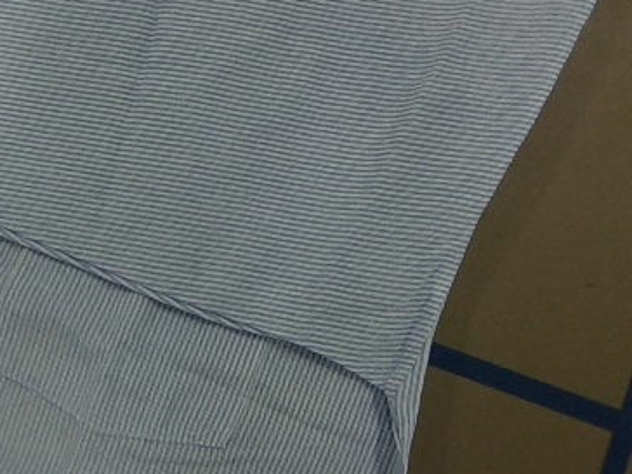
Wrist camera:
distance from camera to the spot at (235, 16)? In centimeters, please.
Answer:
35.7 centimeters
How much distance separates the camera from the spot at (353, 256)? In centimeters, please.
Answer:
35.1 centimeters
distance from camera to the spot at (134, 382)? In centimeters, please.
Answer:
34.2 centimeters
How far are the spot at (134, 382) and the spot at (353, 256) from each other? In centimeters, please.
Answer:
10.8 centimeters
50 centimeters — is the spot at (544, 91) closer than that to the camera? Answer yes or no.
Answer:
Yes
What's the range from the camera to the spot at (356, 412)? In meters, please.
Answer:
0.357 meters
